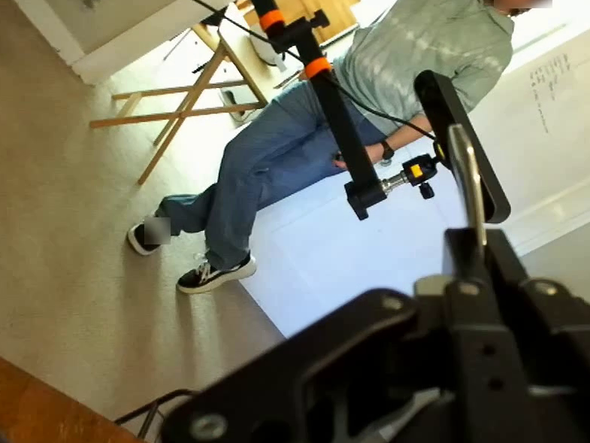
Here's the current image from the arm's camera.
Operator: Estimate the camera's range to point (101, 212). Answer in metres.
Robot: 1.99
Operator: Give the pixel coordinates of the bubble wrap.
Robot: Bubble wrap not found.
